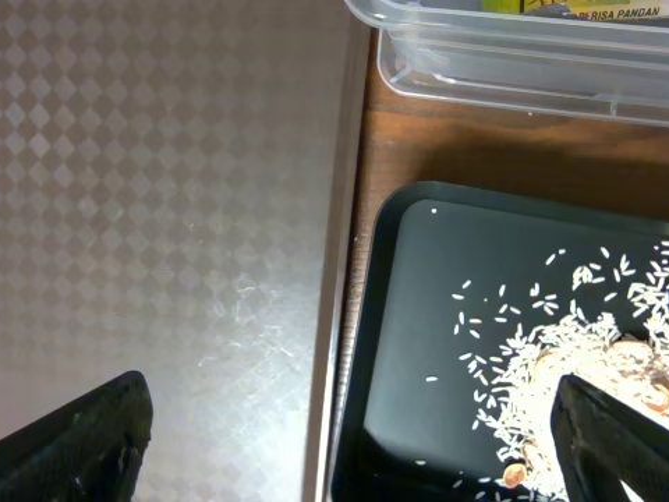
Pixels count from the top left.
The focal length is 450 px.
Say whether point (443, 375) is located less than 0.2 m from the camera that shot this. Nope.
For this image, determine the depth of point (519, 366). 0.243 m.
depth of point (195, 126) 0.263 m.
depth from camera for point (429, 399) 0.257 m.
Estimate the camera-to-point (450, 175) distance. 0.239 m.
